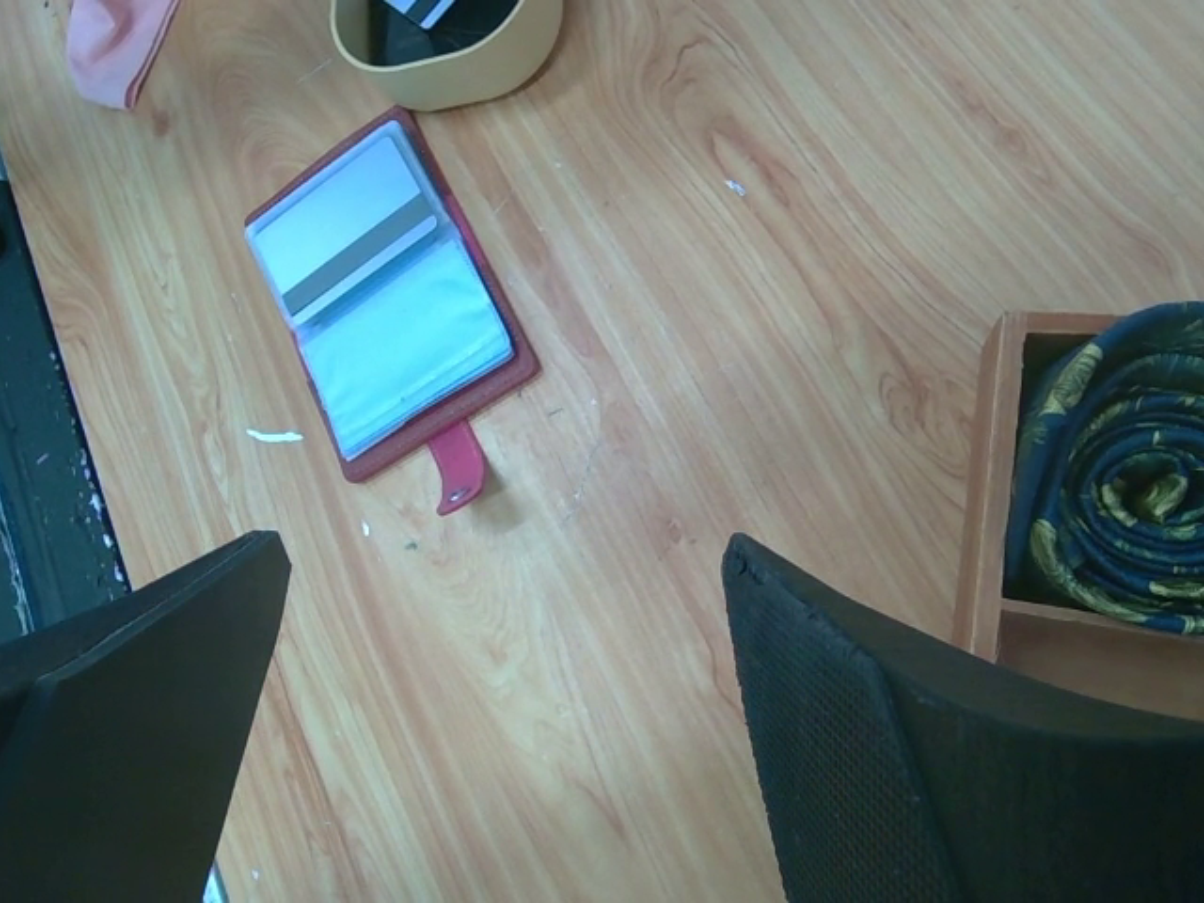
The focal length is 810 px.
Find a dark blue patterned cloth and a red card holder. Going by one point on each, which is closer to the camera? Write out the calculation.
Dark blue patterned cloth: pixel (1169, 531), depth ≈ 22.8 cm
Red card holder: pixel (437, 431), depth ≈ 36.2 cm
Depths: 22.8 < 36.2
Closer to the camera: dark blue patterned cloth
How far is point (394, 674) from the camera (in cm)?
35.5
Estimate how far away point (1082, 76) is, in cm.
29.3
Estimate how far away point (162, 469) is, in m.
0.421
